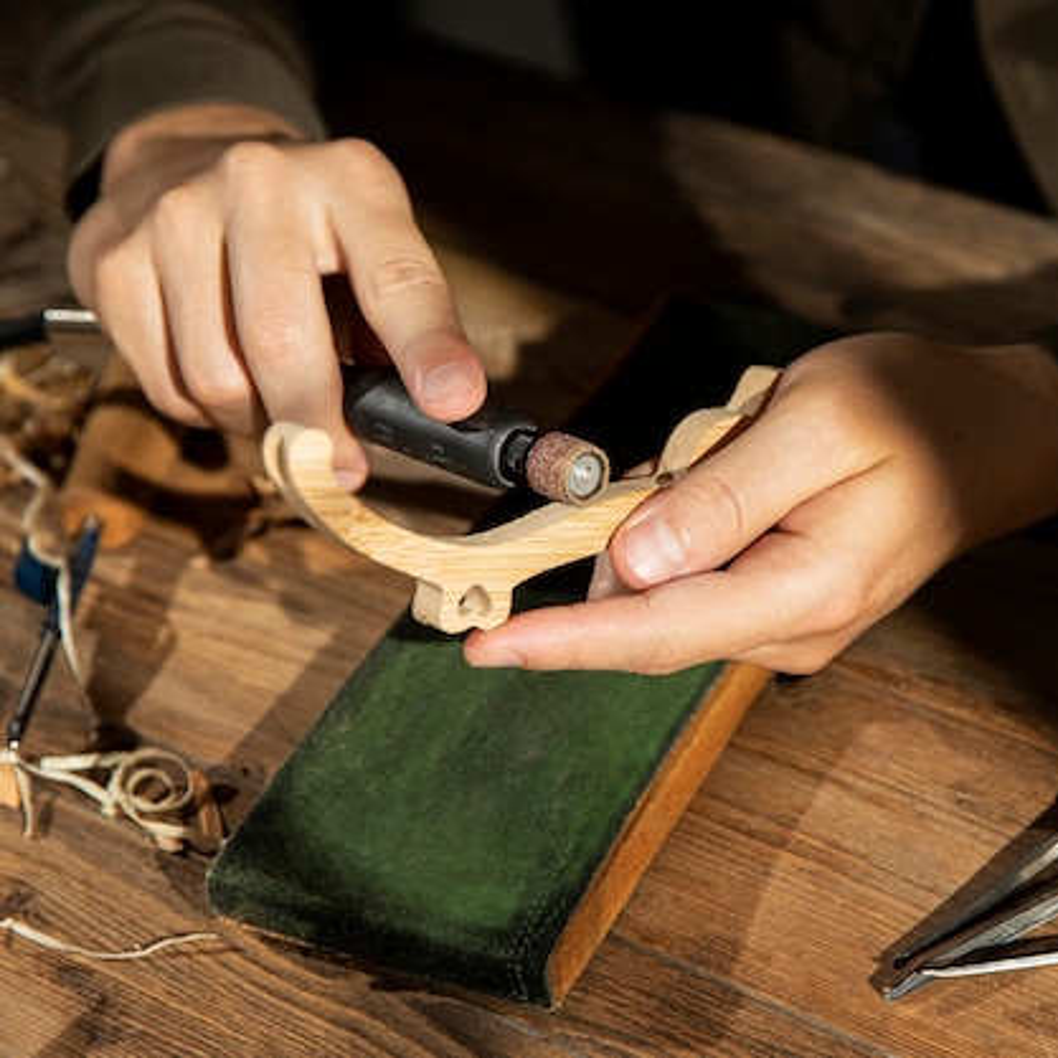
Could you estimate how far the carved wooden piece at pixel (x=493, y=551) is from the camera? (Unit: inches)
It's 24.8 inches away.

